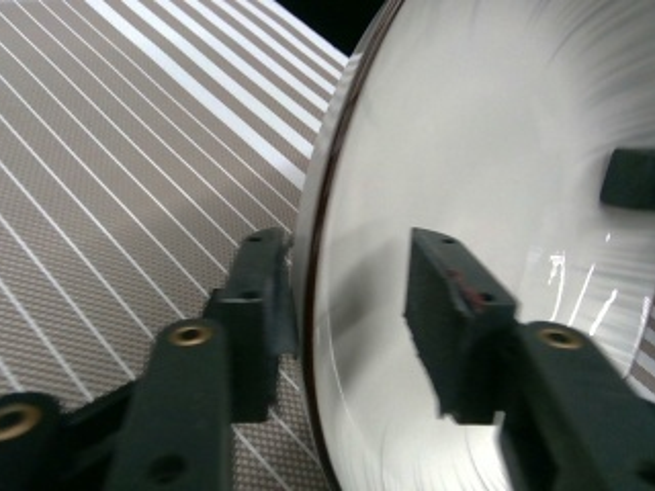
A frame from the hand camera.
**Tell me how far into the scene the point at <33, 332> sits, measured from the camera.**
approximately 0.130 m

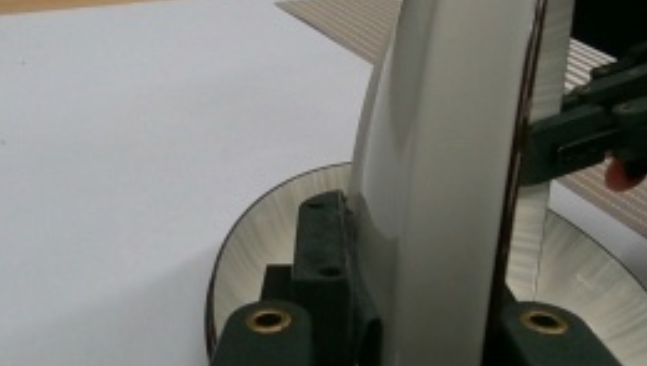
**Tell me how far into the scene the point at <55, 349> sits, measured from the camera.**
approximately 0.194 m

